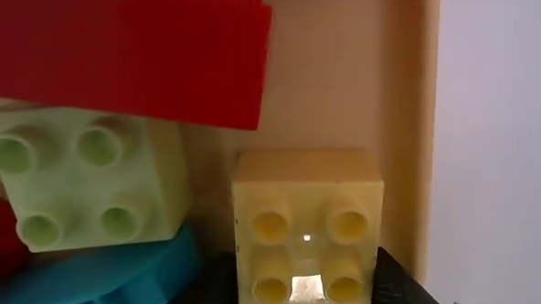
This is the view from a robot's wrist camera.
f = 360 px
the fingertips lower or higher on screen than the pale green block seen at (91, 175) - lower
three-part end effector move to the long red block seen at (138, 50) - left: 2.5 cm / up: 6.1 cm / back: 1.6 cm
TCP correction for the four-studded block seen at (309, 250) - right: 0.2 cm / up: 1.6 cm
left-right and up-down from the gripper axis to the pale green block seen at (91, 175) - left: 4.3 cm / up: 3.4 cm
